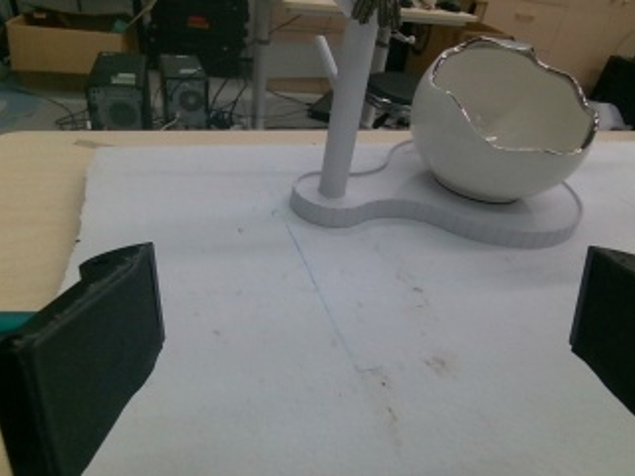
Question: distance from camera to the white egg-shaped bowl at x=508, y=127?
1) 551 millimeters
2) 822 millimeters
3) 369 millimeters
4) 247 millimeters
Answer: 3)

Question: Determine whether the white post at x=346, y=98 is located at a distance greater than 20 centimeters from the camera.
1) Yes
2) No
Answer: 1)

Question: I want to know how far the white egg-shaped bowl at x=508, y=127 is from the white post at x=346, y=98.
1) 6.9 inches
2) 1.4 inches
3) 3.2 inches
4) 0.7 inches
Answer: 1)

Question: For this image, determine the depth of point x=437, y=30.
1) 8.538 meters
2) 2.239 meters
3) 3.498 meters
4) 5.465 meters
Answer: 2)

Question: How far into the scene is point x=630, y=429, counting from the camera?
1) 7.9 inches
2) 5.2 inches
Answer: 1)

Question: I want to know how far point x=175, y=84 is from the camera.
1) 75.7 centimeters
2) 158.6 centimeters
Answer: 2)

